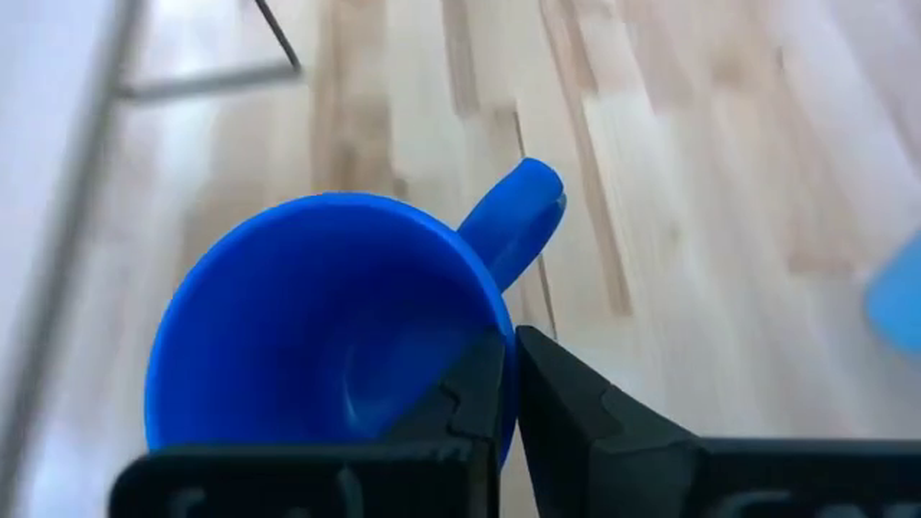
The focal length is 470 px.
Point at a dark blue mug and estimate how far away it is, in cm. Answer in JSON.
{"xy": [337, 301], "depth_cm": 14.5}
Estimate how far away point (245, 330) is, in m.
0.125
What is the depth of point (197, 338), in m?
0.112
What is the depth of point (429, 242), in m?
0.113
